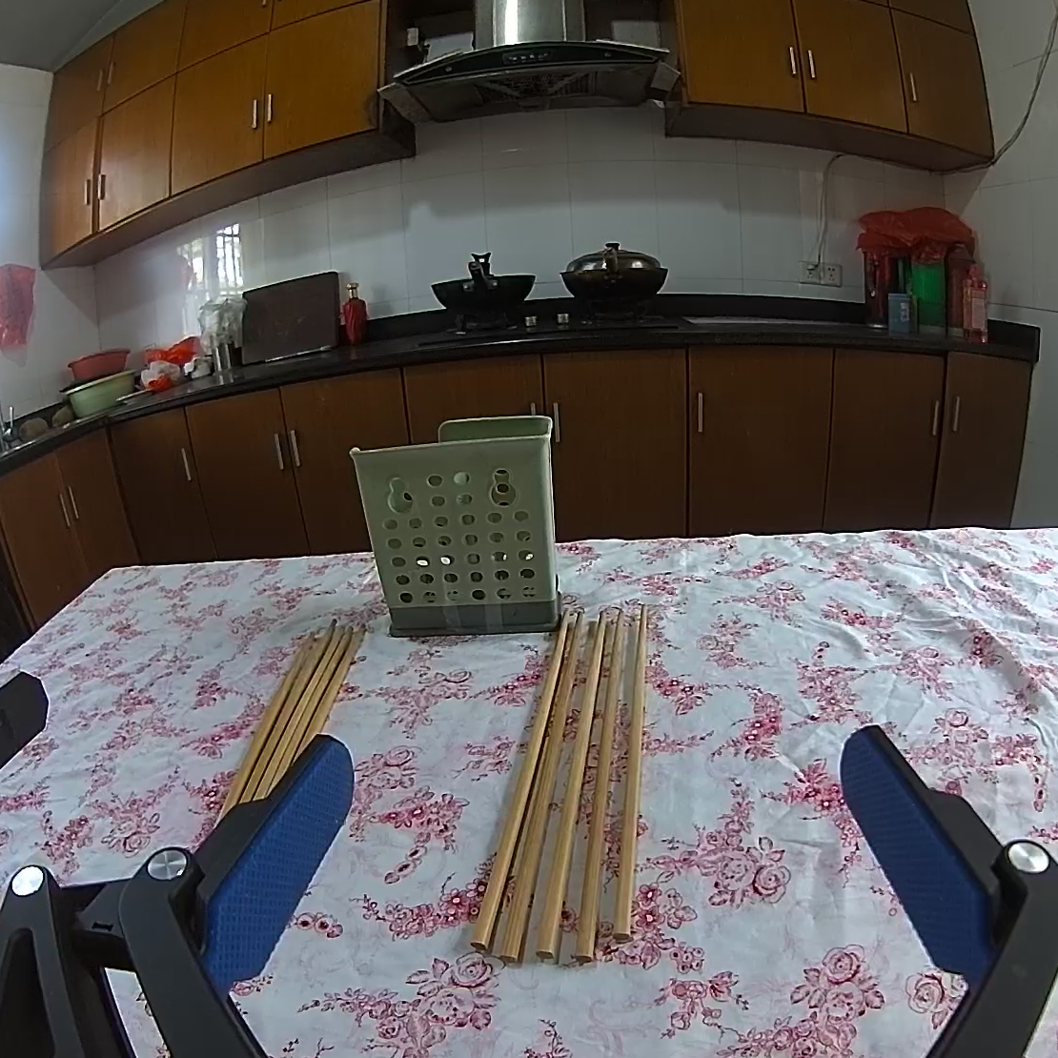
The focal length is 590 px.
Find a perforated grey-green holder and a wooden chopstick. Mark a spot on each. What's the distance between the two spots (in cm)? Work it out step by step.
Perforated grey-green holder: pixel (458, 514), depth ≈ 37.4 cm
Wooden chopstick: pixel (549, 935), depth ≈ 20.0 cm
Gap across the image ≈ 19.4 cm
Depth gap = 37.4 - 20.0 = 17.4 cm
Straight-line distance = sqrt(gap across the image^2 + depth gap^2) = sqrt(19.4^2 + 17.4^2) = 26.1 cm
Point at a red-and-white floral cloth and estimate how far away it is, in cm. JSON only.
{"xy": [771, 1005], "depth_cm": 16.7}
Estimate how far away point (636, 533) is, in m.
1.64
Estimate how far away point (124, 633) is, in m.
0.41
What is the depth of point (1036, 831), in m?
0.21
